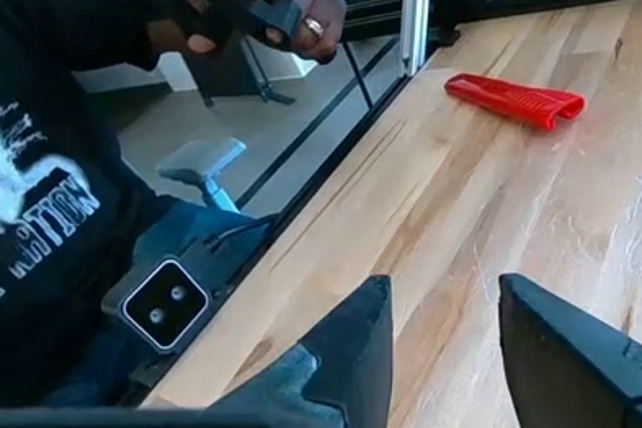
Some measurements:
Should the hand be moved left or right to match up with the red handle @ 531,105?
right
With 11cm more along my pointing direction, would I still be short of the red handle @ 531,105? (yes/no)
yes
